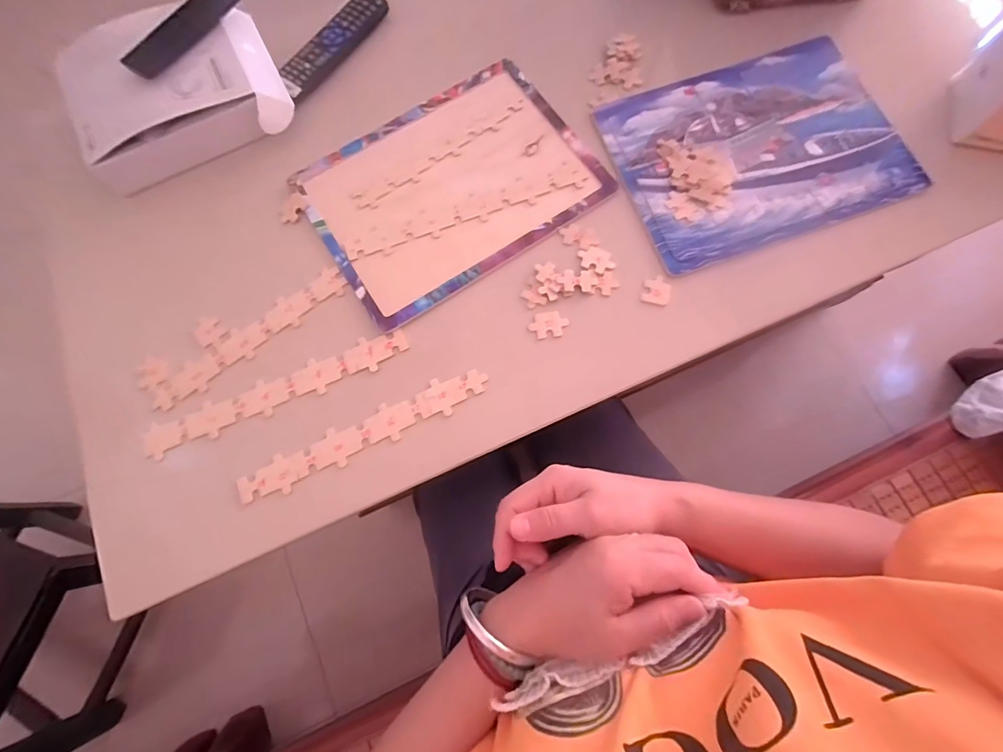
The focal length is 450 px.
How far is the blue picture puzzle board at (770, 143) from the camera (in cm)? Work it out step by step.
Edge pixels: (629, 196), (882, 112)
Actual size ≈ 28.8 cm
Apparent size = √((882 − 629)² + (196 − 112)²) = 267 px
Depth = focal length × actual size ÷ apparent size = 450 × 28.8 ÷ 267 = 48.5 cm
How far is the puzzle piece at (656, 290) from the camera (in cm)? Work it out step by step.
Edge pixels: (660, 274), (660, 306)
Actual size ≈ 3.2 cm
Apparent size = 306 − 274 = 32 px
Depth = focal length × actual size ÷ apparent size = 450 × 3.2 ÷ 32 = 45.0 cm
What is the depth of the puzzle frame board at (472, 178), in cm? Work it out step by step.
Edge pixels: (335, 261), (563, 120)
Actual size ≈ 29.3 cm
Apparent size = √((563 − 335)² + (261 − 120)²) = 268 px
Depth = focal length × actual size ÷ apparent size = 450 × 29.3 ÷ 268 = 49.2 cm
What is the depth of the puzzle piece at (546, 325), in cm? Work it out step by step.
Edge pixels: (528, 327), (569, 321)
Actual size ≈ 4.2 cm
Apparent size = √((569 − 528)² + (327 − 321)²) = 41 px
Depth = focal length × actual size ÷ apparent size = 450 × 4.2 ÷ 41 = 46.1 cm
